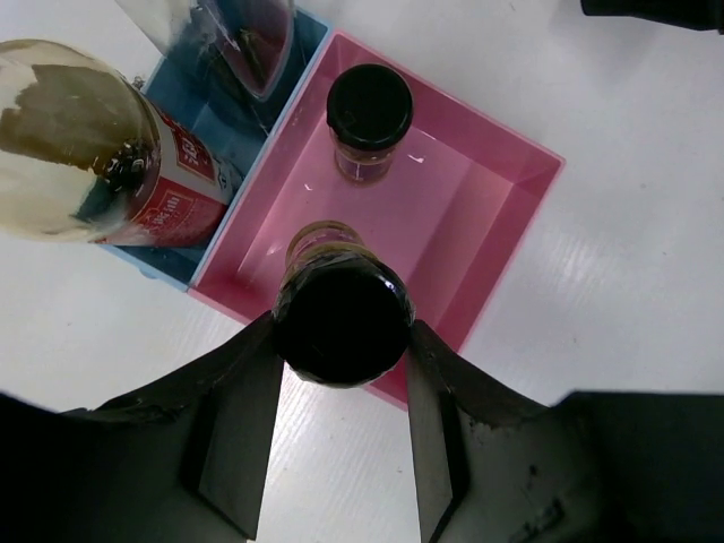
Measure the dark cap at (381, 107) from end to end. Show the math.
True size ≈ 3.9 cm
Opposite edges: (327, 107), (412, 107)
Size in the image = 412 − 327 = 85 px
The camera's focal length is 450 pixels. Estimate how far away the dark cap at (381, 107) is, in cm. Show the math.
Depth = focal length × true size ÷ size in the image = 450 × 3.9 ÷ 85 = 20.6 cm
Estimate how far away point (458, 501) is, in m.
0.067
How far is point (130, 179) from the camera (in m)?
0.147
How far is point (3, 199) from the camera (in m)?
0.131
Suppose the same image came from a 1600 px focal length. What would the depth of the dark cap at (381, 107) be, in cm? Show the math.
Depth = focal length × true size ÷ size in the image = 1600 × 3.9 ÷ 85 = 73.4 cm
